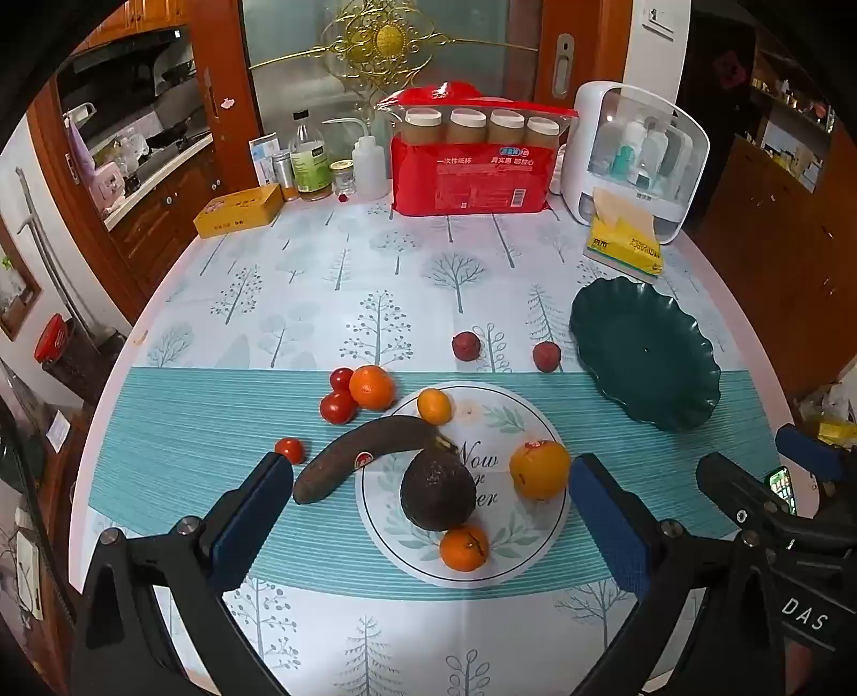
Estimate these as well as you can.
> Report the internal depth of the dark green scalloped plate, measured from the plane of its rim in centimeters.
1.8
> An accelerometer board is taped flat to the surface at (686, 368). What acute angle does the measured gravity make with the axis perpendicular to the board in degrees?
8
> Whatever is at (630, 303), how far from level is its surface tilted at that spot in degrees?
18
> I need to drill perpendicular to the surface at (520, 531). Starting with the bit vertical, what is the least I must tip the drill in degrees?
0
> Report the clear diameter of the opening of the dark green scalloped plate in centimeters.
21.8
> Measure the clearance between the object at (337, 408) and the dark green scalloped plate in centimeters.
23.8
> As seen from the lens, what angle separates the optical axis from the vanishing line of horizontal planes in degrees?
53
